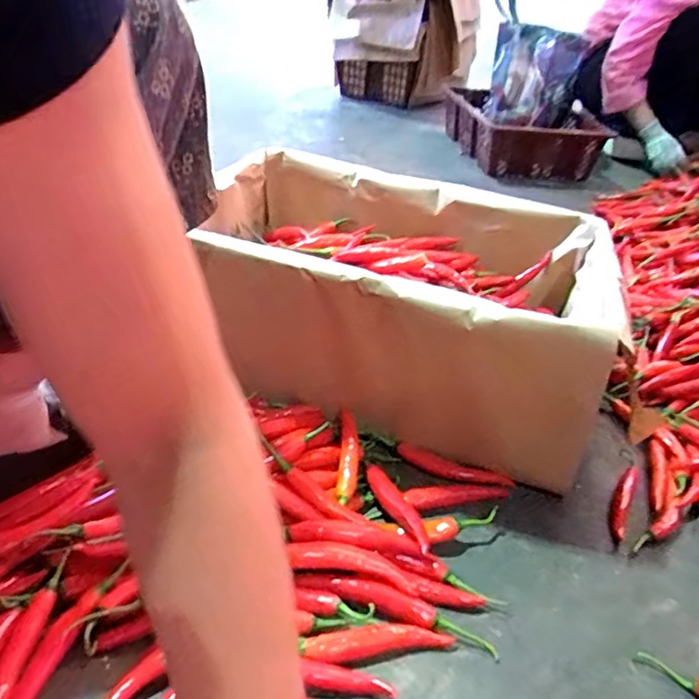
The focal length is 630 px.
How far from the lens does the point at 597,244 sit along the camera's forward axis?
72.7 cm

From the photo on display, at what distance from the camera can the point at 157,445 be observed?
0.283 meters

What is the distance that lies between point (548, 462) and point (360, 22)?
1.941 meters

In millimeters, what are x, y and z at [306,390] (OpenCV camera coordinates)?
(-48, 45, 698)

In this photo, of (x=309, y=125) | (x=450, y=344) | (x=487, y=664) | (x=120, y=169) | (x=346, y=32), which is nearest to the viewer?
(x=120, y=169)

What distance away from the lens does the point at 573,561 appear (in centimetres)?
61.7

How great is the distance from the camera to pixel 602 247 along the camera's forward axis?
0.722 meters

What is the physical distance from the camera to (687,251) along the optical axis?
3.542 feet

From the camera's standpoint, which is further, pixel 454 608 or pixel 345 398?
pixel 345 398

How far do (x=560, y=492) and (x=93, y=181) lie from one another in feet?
1.933

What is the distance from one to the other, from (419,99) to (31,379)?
191.5cm

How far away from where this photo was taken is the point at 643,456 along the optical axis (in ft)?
2.445

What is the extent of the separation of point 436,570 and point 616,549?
0.198 meters

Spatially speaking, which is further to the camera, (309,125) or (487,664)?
(309,125)

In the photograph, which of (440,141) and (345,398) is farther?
(440,141)

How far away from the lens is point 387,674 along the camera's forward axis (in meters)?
0.492

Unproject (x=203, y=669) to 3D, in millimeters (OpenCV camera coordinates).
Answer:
(-66, 144, 285)

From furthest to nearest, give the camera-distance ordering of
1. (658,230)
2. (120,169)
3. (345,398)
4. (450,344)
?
(658,230) → (345,398) → (450,344) → (120,169)

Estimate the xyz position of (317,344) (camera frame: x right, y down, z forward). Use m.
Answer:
(-0.033, -0.005, 0.659)

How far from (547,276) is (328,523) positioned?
46.2cm

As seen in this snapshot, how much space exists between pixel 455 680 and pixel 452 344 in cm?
28.4

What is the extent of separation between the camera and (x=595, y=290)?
74.2 centimetres

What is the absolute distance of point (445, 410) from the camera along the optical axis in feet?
2.170
